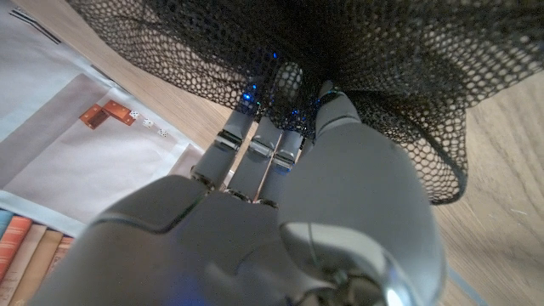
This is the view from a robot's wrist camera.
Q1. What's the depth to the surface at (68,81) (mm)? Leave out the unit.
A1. 305

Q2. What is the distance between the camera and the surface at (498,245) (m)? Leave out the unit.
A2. 0.191

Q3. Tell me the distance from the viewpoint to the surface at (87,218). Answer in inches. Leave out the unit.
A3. 11.3

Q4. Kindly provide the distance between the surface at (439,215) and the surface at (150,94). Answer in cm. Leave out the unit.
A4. 41.4

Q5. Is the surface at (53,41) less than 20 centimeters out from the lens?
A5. no

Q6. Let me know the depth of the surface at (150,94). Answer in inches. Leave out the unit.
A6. 11.9

